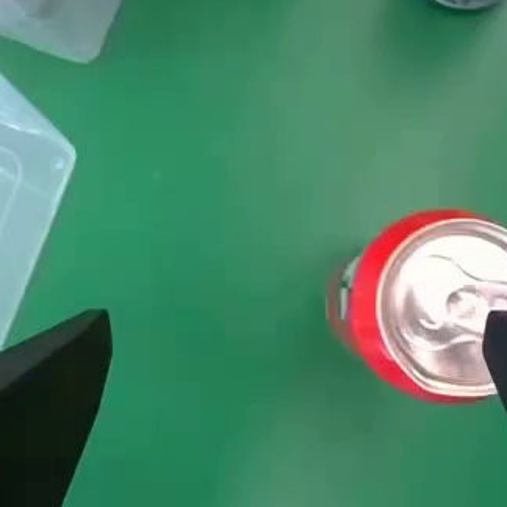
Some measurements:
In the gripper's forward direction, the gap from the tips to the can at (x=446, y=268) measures 51 mm.
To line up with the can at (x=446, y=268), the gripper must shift right.
